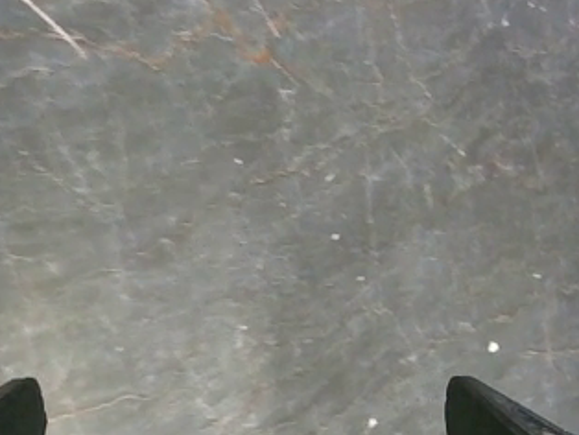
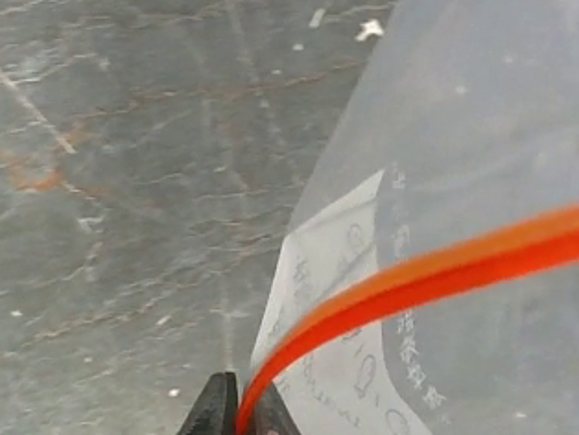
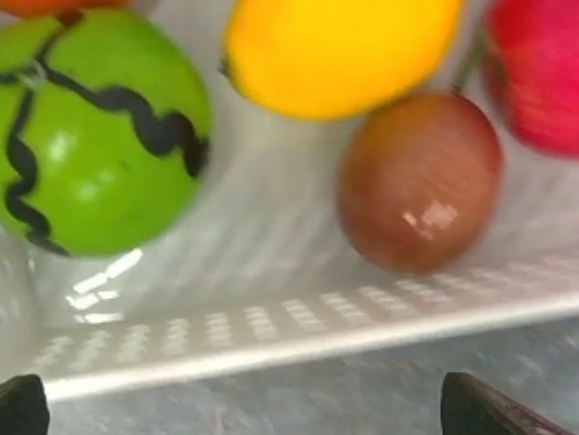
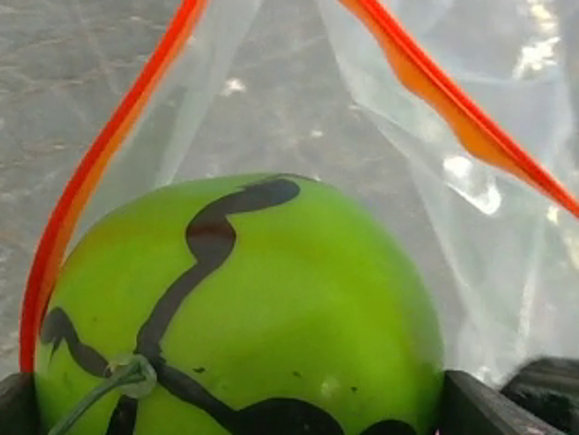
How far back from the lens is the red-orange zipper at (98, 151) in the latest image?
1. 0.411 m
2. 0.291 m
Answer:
2
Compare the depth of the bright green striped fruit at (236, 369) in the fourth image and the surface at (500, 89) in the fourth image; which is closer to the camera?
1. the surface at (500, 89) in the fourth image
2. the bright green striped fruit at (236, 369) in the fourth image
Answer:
2
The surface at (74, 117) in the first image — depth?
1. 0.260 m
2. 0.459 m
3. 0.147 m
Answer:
1
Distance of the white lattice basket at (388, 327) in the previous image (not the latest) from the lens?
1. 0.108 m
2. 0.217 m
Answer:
2
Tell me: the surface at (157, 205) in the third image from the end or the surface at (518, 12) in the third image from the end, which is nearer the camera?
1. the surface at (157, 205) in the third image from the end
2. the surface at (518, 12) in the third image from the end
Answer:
1
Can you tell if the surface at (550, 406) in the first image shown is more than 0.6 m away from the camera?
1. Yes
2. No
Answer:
2
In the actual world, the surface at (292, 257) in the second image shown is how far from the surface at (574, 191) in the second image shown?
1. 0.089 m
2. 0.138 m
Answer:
2
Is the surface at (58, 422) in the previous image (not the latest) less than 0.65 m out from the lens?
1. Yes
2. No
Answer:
1
